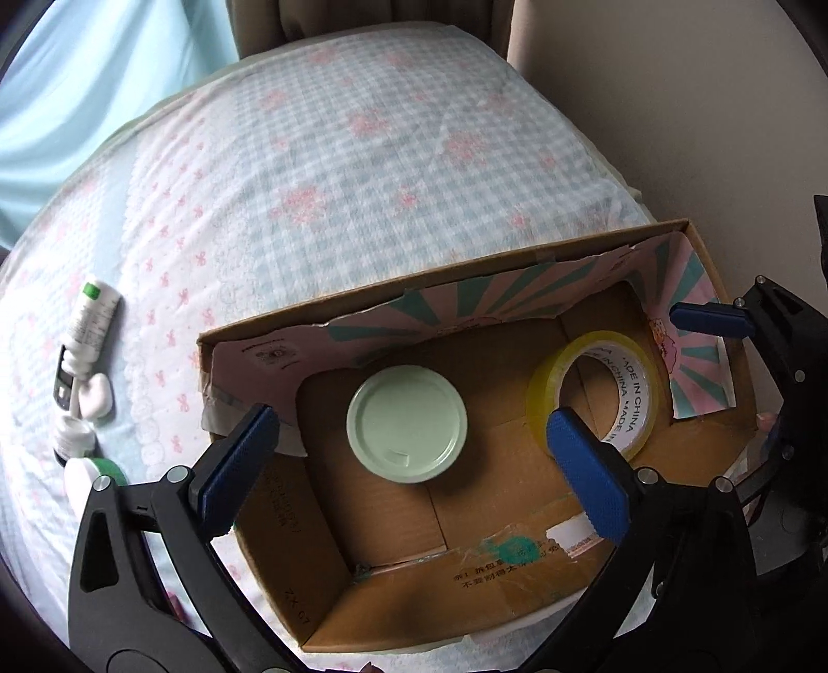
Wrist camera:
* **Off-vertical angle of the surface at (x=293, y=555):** 9 degrees
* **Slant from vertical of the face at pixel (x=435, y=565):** 1 degree
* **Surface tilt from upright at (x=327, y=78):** 90 degrees
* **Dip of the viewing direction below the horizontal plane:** 77 degrees
